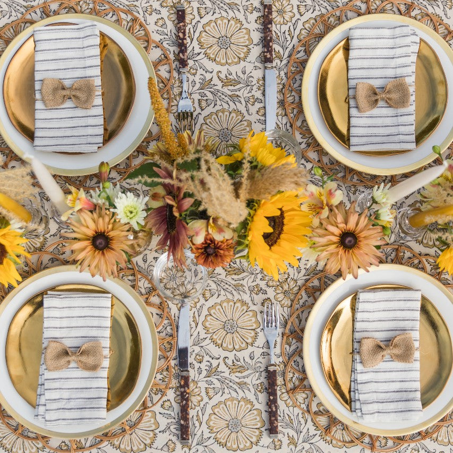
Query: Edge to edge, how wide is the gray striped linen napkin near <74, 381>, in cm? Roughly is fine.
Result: 10
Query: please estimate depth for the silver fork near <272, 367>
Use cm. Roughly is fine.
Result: 96
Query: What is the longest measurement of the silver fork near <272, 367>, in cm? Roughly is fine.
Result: 21
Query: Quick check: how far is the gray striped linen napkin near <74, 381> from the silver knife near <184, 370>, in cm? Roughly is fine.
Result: 17
